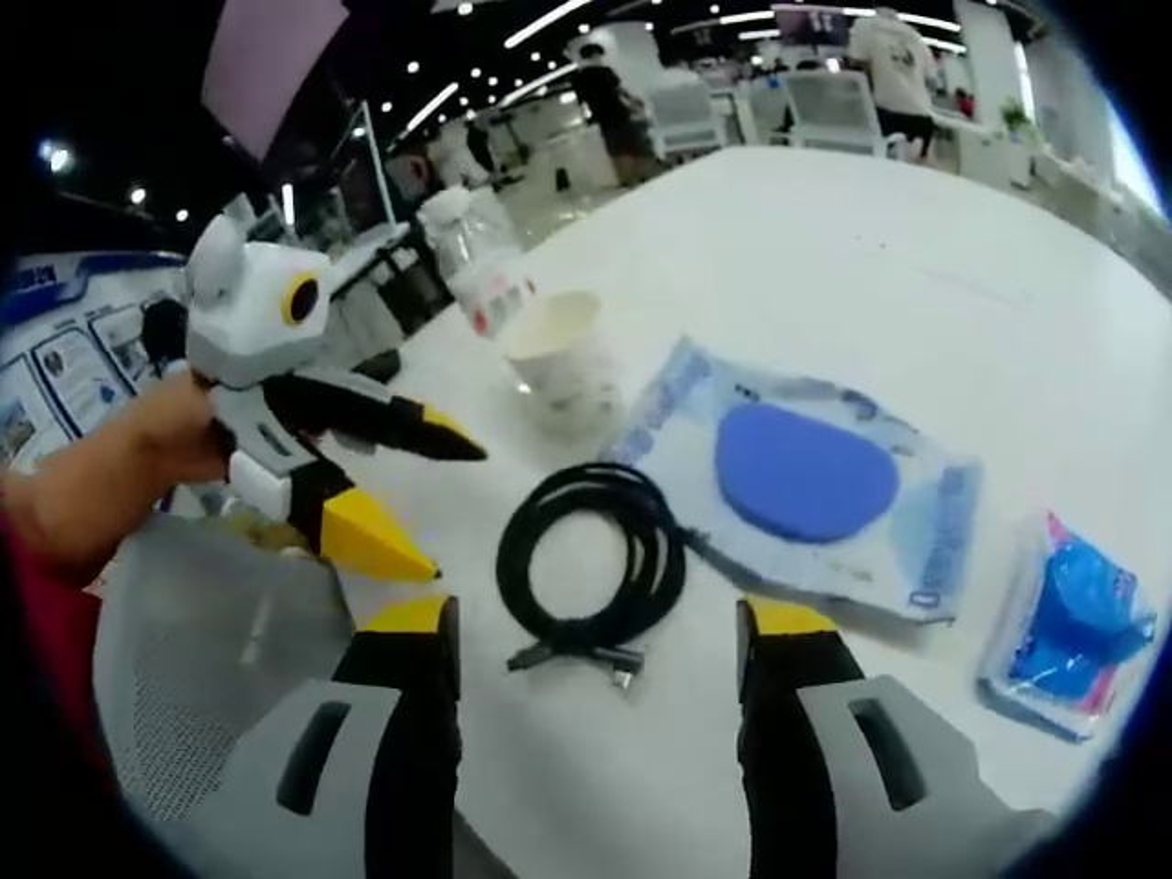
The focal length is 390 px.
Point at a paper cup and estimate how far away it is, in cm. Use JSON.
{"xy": [559, 358], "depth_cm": 21.0}
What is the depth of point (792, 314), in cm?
28.3
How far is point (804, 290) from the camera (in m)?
0.298
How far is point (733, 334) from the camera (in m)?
0.289
